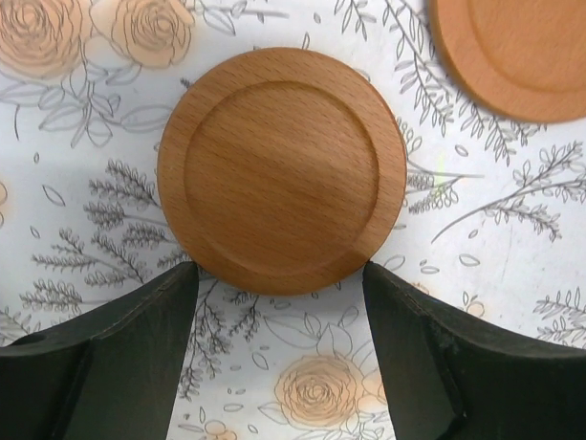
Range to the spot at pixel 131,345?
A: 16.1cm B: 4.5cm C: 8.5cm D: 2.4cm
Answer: C
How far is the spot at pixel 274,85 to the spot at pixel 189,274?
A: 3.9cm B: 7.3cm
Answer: B
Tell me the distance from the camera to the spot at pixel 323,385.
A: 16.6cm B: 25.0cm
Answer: A
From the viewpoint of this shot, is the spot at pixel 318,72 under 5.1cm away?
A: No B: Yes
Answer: A
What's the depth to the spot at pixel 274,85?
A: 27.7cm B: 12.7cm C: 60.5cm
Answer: B
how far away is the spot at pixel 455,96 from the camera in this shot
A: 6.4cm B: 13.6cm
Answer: B
